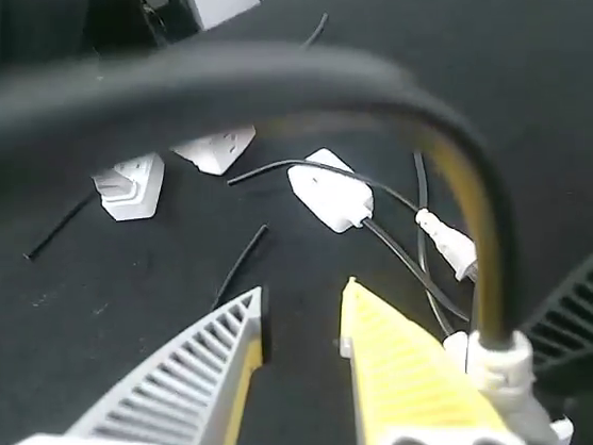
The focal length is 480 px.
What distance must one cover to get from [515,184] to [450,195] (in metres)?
0.035

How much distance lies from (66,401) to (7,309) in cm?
7.8

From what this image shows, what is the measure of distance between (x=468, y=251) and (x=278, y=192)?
0.387 feet

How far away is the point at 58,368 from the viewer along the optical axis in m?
0.256

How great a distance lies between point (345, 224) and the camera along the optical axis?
0.269 metres

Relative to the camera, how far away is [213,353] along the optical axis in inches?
3.86

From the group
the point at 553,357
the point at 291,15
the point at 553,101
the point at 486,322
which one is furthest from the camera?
the point at 291,15

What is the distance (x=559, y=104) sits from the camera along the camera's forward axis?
11.47 inches

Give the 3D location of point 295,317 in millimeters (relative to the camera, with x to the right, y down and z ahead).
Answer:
(-1, 48, 247)

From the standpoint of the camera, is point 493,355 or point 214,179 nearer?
point 493,355

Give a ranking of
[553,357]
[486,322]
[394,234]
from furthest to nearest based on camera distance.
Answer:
[394,234] > [553,357] > [486,322]

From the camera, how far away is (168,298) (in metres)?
0.267

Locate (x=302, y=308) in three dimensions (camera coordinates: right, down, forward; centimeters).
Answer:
(0.3, 4.4, 24.9)

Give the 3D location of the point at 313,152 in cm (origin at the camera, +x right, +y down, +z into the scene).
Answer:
(1.1, -4.5, 30.8)

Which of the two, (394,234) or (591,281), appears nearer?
(591,281)

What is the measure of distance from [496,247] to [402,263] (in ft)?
0.618

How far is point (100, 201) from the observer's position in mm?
320

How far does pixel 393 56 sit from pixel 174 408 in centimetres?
31.5

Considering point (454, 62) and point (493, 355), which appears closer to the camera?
point (493, 355)

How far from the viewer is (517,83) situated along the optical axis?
30.7 centimetres

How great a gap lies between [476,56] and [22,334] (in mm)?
332

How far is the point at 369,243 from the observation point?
26.2 centimetres

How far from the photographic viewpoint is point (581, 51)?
1.027 feet
